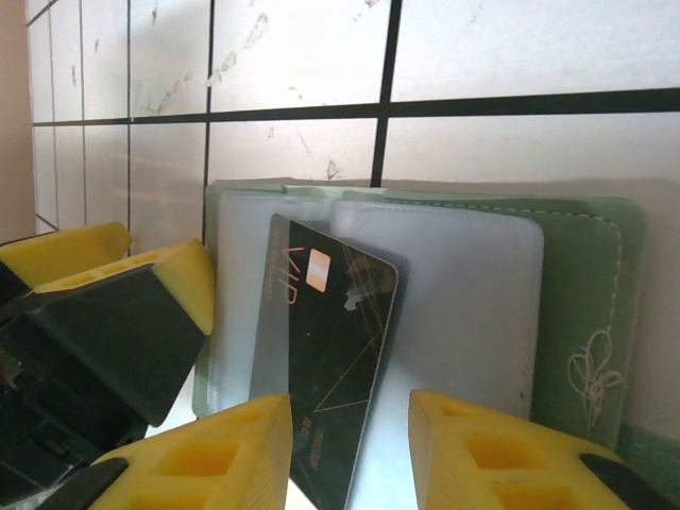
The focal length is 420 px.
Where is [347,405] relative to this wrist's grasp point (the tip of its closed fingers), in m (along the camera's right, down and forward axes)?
(0.000, 0.007, 0.027)

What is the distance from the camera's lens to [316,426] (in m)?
0.130

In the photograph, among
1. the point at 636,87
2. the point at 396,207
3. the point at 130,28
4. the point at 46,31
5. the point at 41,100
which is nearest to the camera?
the point at 636,87

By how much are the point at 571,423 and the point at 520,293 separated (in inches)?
1.09

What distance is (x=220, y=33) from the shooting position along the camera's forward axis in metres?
0.170

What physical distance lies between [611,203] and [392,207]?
49 millimetres

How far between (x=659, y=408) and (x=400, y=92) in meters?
0.089

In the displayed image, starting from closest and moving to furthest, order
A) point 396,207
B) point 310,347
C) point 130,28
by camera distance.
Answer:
point 396,207 → point 310,347 → point 130,28

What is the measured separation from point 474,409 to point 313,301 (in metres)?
0.061

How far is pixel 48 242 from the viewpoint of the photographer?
219 millimetres

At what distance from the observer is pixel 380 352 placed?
11.1 cm

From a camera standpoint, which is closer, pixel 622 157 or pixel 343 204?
pixel 622 157

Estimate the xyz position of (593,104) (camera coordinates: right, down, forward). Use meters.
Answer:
(0.048, -0.029, 0.078)

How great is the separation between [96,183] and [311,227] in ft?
0.831

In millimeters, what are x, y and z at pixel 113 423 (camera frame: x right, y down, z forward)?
(-79, 57, 145)

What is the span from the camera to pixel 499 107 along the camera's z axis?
0.299 ft

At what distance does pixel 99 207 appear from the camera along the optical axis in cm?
30.7

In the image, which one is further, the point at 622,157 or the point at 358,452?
the point at 358,452

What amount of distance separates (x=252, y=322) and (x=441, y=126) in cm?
9.4

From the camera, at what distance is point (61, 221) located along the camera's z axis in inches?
15.73

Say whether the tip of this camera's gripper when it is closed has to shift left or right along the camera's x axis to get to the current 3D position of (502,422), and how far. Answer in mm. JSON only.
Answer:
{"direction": "right", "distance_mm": 26}

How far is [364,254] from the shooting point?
11.2 cm

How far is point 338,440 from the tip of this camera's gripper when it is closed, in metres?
0.036

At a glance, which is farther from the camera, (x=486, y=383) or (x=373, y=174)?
(x=373, y=174)

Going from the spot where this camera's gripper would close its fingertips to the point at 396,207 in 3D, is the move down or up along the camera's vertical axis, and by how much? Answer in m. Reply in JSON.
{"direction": "up", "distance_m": 0.048}

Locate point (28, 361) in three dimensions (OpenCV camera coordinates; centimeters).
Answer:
(-9.1, 3.0, 12.1)

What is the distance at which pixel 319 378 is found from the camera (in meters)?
0.127
